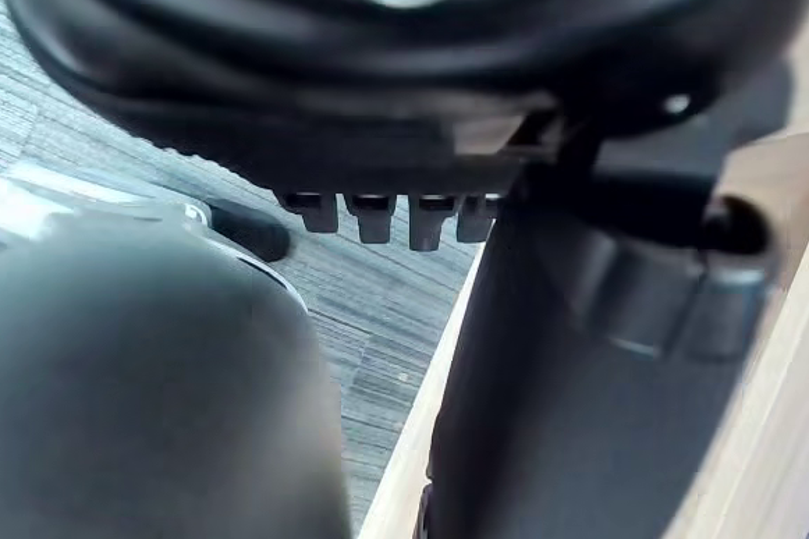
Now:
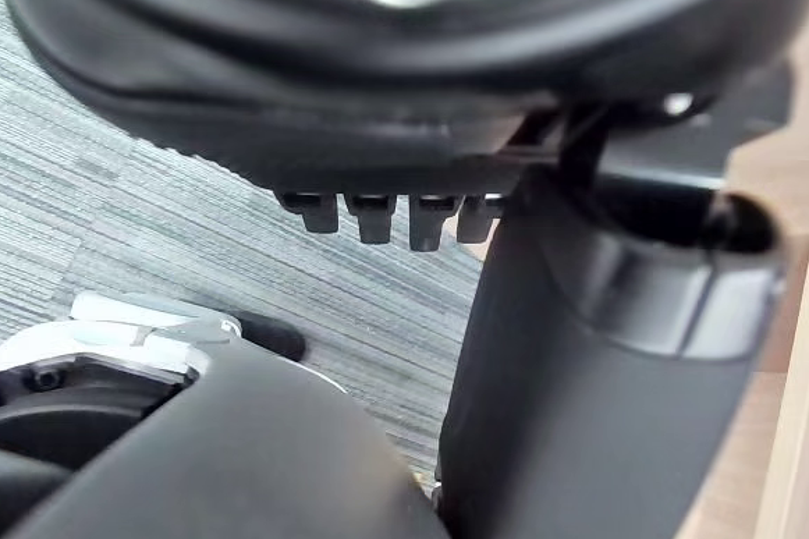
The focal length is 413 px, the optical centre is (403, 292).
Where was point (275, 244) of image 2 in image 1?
hidden
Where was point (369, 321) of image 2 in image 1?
hidden
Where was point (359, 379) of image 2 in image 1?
[348, 279]
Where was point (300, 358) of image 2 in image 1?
[285, 253]
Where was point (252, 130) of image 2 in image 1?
on the gripper
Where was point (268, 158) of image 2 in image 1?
on the gripper
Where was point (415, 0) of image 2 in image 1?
moved
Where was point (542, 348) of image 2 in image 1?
on the gripper
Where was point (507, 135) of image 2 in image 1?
on the gripper
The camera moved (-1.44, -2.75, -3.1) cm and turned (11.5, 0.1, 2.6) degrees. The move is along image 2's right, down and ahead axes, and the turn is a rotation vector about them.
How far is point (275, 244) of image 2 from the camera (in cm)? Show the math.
In image 1: hidden, so can't triangulate
Depth ≈ 60.8 cm
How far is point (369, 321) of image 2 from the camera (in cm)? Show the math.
In image 1: hidden, so can't triangulate
Depth ≈ 65.4 cm
